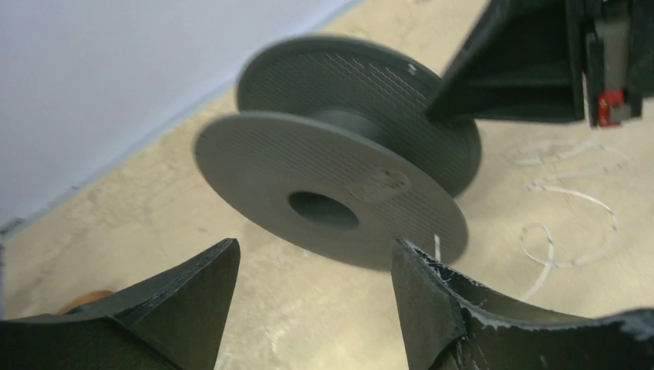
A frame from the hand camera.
how far do the fingers have to go forward to get to the perforated dark disc at 316,73
(in cm) No need to be exact.
11 centimeters more.
Is the robot's tool lined up with the perforated dark disc at 316,73, allowing 3.8 centimeters of error? (Y/N)
Y
